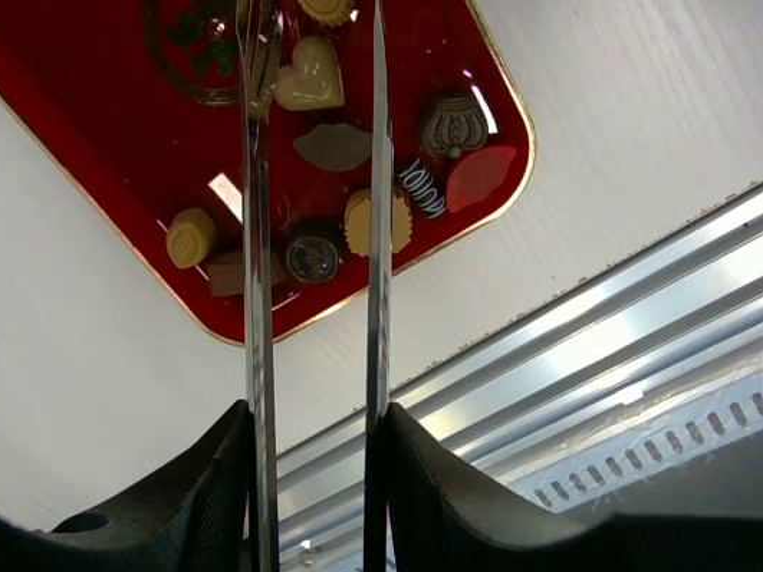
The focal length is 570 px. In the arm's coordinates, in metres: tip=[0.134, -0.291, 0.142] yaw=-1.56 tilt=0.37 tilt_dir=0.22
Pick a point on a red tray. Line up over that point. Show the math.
Red tray: at (69, 101)
Spot straight below the gripper: (339, 261)
Error right in the picture ≈ -0.116 m
Error up in the picture ≈ 0.062 m
Picture right, in the arm's axes = (cos(yaw), sin(yaw)) = (cos(-1.56), sin(-1.56)) = (0.011, -1.000)
Picture up, in the arm's axes = (-sin(yaw), cos(yaw)) = (1.000, 0.011)
Move = error right * picture right + error up * picture up = -0.116 * (0.011, -1.000) + 0.062 * (1.000, 0.011) = (0.061, 0.117) m
Target = tip + move = (0.134, -0.291) + (0.061, 0.117) = (0.195, -0.174) m
Distance to move = sqrt(0.061^2 + 0.117^2) = 0.132 m
Lined up before the move (within 0.02 m)? 0.132 >= 0.02, so no
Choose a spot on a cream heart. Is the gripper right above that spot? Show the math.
Cream heart: at (309, 75)
Spot straight below the gripper: (339, 261)
Error right in the picture ≈ -0.013 m
Error up in the picture ≈ 0.073 m
Picture right, in the arm's axes = (cos(yaw), sin(yaw)) = (cos(-1.56), sin(-1.56)) = (0.011, -1.000)
Picture up, in the arm's axes = (-sin(yaw), cos(yaw)) = (1.000, 0.011)
Move = error right * picture right + error up * picture up = -0.013 * (0.011, -1.000) + 0.073 * (1.000, 0.011) = (0.073, 0.014) m
Target = tip + move = (0.134, -0.291) + (0.073, 0.014) = (0.207, -0.277) m
Distance to move = sqrt(0.073^2 + 0.014^2) = 0.074 m
Lined up (within 0.02 m)? 0.074 >= 0.02, so no
